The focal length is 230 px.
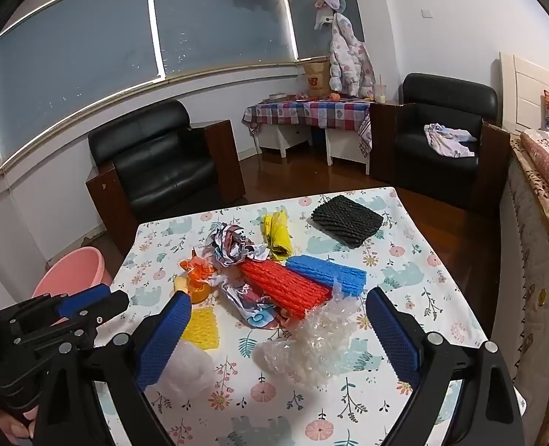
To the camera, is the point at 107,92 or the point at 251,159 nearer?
the point at 107,92

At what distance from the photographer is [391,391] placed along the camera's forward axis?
0.460 feet

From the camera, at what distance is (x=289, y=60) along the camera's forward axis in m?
2.191

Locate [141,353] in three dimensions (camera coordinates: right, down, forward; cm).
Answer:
(-4.7, 4.5, 6.0)

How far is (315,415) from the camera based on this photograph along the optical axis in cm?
13.9

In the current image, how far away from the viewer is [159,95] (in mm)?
1472

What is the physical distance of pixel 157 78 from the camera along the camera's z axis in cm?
141.9

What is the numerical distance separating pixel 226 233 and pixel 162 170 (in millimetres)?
1316

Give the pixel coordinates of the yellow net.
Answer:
[203,325]

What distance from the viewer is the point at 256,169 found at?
2.008 m

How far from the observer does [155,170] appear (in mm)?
1356

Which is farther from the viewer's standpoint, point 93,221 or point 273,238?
point 93,221

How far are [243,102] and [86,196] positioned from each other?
1.700 m

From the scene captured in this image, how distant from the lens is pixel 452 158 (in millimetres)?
923

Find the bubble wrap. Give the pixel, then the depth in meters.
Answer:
(307, 342), 0.169 meters

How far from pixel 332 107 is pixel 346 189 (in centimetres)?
61.5

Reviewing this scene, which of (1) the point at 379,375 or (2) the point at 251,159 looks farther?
(2) the point at 251,159

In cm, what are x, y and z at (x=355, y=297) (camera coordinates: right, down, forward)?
(8.4, 7.6, 21.6)

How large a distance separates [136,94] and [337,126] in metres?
1.575
